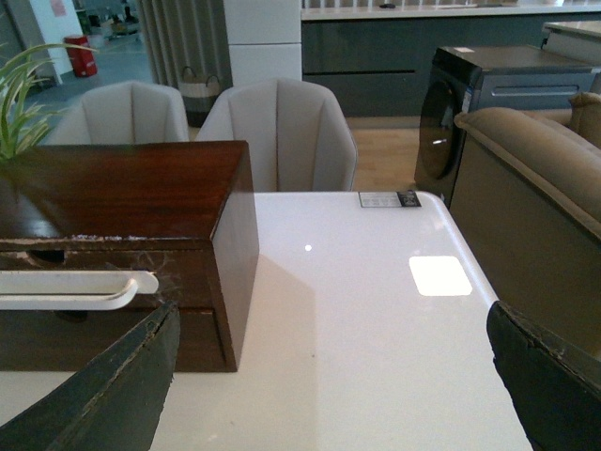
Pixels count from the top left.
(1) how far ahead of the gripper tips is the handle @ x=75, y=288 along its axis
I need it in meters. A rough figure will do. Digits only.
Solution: 0.22
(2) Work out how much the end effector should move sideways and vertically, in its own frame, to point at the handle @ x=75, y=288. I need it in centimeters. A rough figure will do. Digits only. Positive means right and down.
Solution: (-24, 17)
